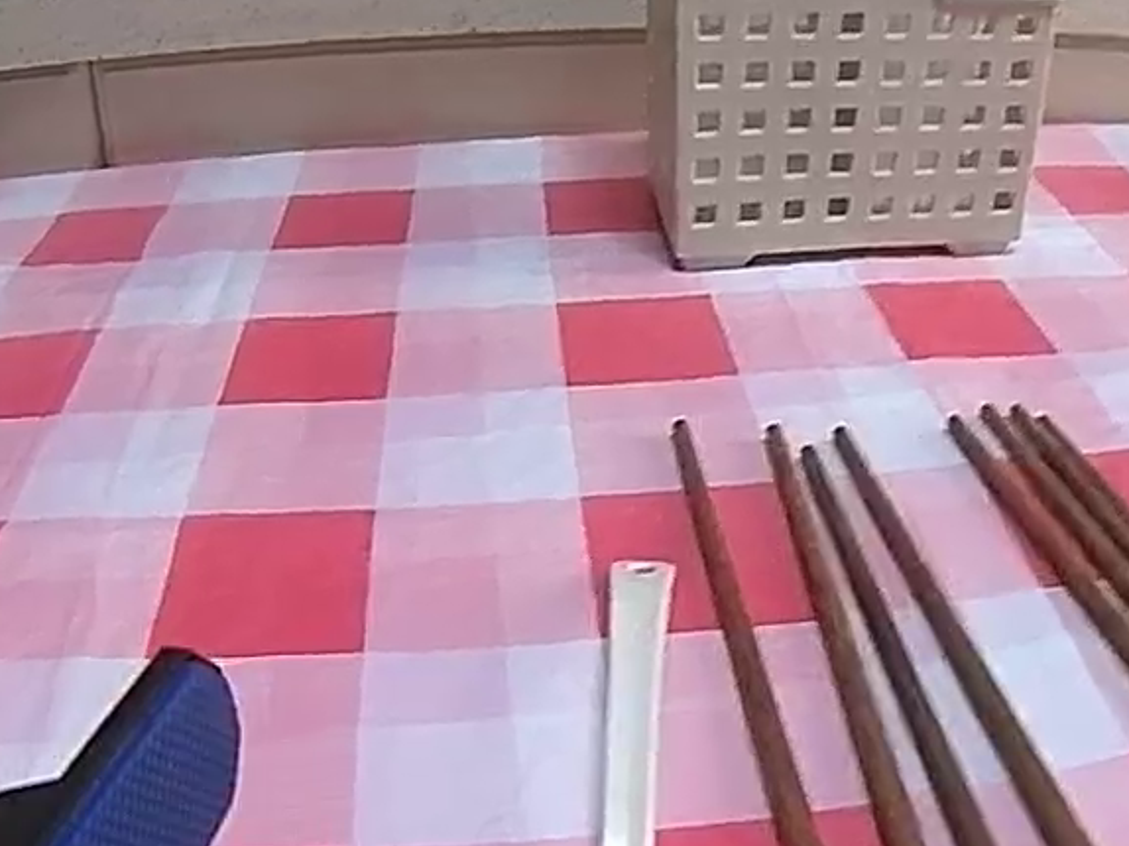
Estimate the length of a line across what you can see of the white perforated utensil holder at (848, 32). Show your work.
Actual span ≈ 14.8 cm
Opposite edges: (652, 58), (1049, 58)
Span in pixels = 1049 - 652 = 397 px
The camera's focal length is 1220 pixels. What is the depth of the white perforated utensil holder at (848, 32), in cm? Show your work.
Distance = focal length × actual span / span in pixels = 1220 × 14.8 / 397 = 45.5 cm
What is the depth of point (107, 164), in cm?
54.5
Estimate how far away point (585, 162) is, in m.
0.547
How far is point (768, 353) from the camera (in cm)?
40.3
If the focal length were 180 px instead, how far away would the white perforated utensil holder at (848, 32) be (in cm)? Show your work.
Distance = focal length × actual span / span in pixels = 180 × 14.8 / 397 = 6.7 cm
